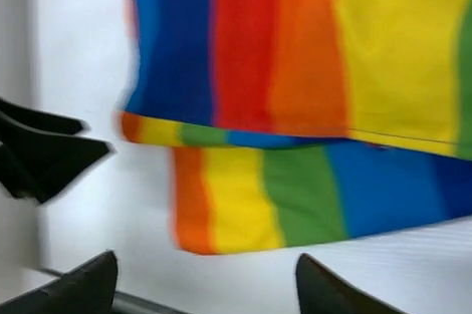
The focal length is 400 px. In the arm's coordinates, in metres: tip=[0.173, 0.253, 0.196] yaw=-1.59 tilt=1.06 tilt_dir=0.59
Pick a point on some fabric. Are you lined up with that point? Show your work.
Fabric: at (414, 62)
Where the gripper would land if lowered vertically: (391, 227)
Error right in the picture ≈ 0.030 m
Error up in the picture ≈ 0.092 m
Picture right, in the arm's axes = (cos(yaw), sin(yaw)) = (cos(-1.59), sin(-1.59)) = (-0.019, -1.000)
Picture up, in the arm's axes = (-sin(yaw), cos(yaw)) = (1.000, -0.019)
Move = error right × picture right + error up × picture up = 0.030 × (-0.019, -1.000) + 0.092 × (1.000, -0.019) = (0.091, -0.032) m
New position = tip + move = (0.173, 0.253) + (0.091, -0.032) = (0.264, 0.221) m
Length of the move = √(0.091² + (-0.032)²) = 0.096 m
Lined up (within 0.02 m)? 0.096 ≥ 0.02, so no
